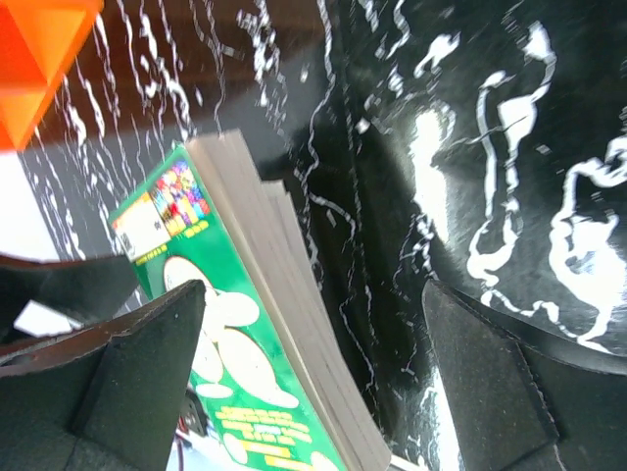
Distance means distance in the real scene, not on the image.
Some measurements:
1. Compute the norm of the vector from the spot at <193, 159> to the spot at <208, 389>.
roughly 162 millimetres
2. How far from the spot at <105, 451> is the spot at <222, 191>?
roughly 114 millimetres
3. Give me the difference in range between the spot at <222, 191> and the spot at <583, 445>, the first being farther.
roughly 109 millimetres
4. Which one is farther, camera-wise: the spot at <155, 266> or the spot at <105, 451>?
the spot at <155, 266>
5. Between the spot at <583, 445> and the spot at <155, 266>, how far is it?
roughly 226 millimetres
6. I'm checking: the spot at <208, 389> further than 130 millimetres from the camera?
yes
